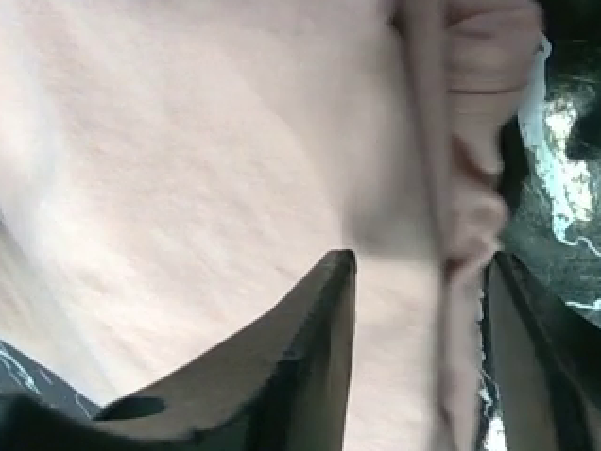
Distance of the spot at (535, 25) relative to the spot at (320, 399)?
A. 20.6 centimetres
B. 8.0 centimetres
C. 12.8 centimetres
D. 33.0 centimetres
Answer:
B
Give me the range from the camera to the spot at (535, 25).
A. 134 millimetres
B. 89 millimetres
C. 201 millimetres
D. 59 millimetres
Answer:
A
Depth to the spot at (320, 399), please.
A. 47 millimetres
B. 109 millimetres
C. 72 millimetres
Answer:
B
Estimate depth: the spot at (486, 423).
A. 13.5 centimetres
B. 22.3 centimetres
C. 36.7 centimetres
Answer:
B
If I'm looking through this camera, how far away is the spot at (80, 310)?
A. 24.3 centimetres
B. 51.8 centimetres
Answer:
A
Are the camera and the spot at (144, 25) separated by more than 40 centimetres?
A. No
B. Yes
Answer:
A
